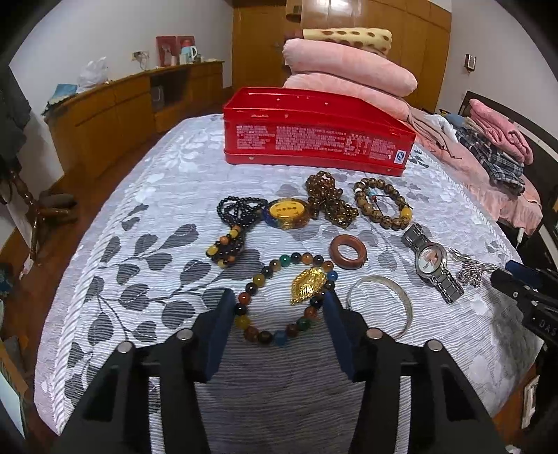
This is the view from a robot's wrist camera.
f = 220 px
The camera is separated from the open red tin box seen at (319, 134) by 8.6 inches.
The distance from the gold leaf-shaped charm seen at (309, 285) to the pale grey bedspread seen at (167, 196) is 6.4 inches.
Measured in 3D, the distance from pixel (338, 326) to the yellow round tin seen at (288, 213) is 4.2 inches.
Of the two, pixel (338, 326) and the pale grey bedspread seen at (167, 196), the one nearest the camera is pixel (338, 326).
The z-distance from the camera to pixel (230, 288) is 4.8 inches.
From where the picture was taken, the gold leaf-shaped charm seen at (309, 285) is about 5.2 inches away.
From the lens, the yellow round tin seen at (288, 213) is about 6.8 inches away.
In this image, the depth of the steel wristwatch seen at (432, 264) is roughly 5.6 inches.
